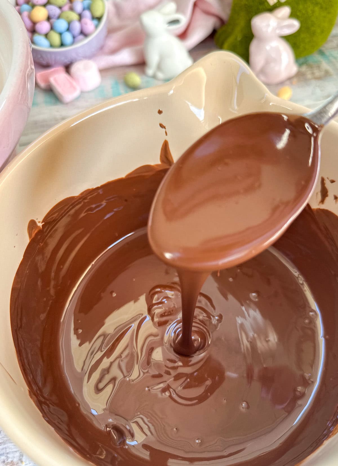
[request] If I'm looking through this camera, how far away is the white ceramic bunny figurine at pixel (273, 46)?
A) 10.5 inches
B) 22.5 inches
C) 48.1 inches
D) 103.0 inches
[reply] B)
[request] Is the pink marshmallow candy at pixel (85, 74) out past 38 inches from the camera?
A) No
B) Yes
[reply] A)
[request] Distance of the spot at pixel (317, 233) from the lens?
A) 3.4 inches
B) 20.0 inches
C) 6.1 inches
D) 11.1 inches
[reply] B)
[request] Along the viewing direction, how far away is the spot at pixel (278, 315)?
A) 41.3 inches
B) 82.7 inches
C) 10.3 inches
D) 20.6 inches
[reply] D)
